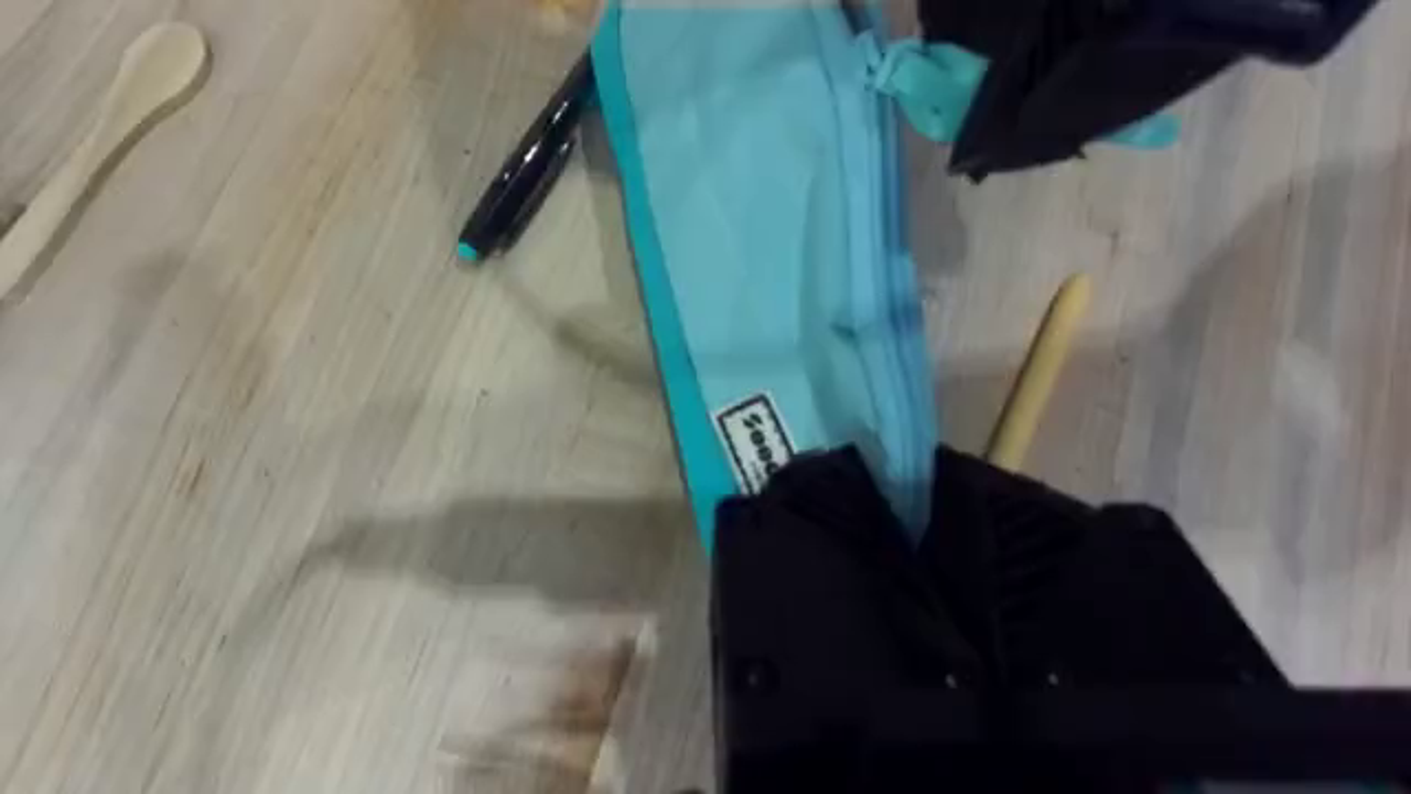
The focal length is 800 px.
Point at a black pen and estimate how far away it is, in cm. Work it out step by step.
Pixel: (530, 153)
Endpoints: (516, 146), (560, 176)
Span in the image = sqrt((560 - 516)**2 + (176 - 146)**2) = 53 px
True span ~ 1.7 cm
Depth = focal length * true span / span in the image = 800 * 1.7 / 53 = 25.7 cm
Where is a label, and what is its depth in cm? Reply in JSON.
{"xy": [757, 442], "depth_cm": 21.6}
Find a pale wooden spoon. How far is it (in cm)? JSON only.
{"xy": [100, 122], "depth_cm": 27.1}
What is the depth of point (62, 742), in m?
0.229
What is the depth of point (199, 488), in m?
0.249
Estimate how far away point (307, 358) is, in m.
0.261
